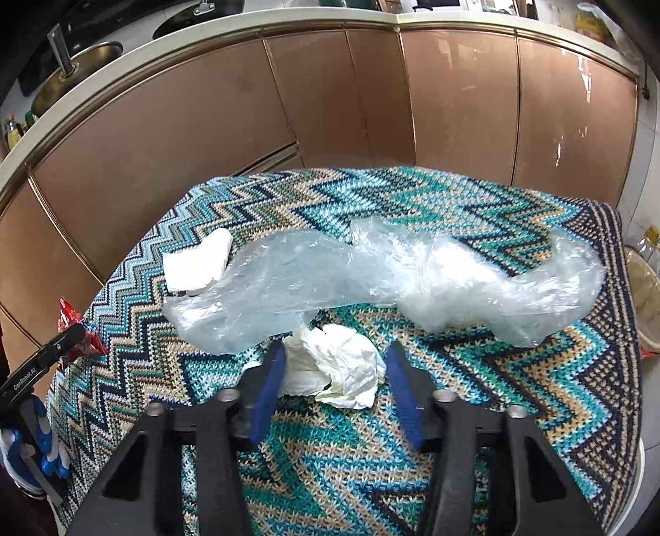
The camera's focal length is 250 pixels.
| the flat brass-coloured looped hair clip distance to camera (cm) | Can't see any flat brass-coloured looped hair clip. |
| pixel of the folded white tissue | (198, 264) |
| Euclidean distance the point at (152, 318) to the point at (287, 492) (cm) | 19 |
